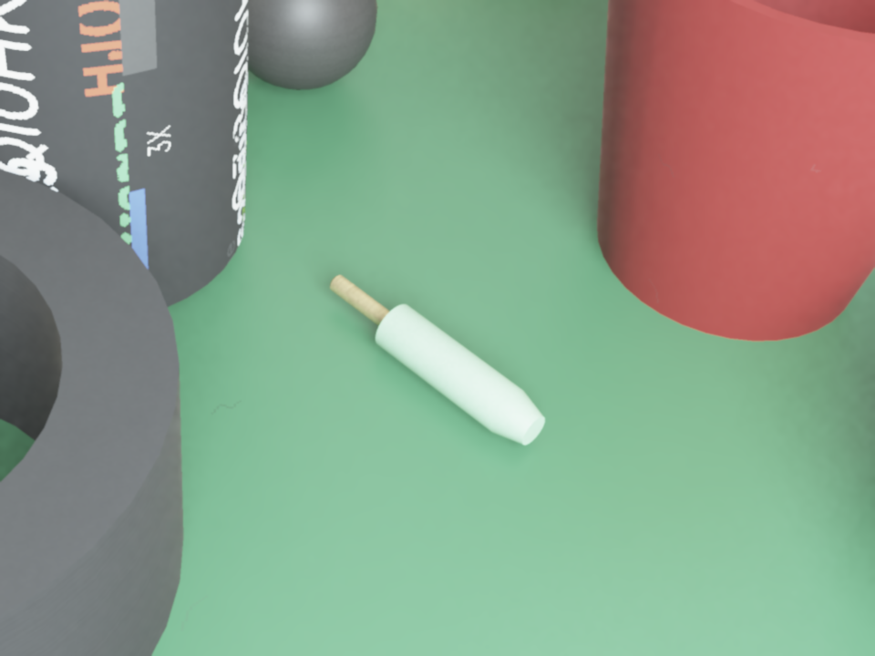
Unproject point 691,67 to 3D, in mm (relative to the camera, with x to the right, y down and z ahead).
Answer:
(49, -50, 270)

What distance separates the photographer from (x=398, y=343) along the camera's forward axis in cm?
29.7

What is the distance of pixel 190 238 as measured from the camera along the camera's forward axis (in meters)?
0.291

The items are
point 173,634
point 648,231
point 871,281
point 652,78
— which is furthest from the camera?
point 871,281

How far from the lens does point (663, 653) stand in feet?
0.850

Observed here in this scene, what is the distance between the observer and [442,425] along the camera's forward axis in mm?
292

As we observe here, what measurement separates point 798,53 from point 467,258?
10.1cm

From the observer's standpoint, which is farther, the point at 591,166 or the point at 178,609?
the point at 591,166

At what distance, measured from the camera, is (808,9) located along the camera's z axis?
0.334m

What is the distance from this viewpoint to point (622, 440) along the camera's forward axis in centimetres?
29.5

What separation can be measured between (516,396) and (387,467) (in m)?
0.030

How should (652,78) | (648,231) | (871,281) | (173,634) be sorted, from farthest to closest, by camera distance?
(871,281), (648,231), (652,78), (173,634)

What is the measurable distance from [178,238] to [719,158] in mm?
110

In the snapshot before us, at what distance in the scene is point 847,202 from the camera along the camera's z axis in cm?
28.3

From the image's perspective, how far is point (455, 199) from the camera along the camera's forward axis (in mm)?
344

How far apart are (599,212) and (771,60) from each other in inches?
3.25

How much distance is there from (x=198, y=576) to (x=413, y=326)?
0.071 meters

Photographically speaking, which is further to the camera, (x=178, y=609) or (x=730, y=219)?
(x=730, y=219)

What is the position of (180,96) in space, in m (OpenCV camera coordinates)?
(-0.048, -0.043, 0.264)

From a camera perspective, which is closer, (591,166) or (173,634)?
(173,634)

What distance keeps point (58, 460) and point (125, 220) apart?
74 millimetres

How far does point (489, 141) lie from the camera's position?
36.2 cm

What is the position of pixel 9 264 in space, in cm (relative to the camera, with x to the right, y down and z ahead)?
(-7.4, -1.1, 24.4)
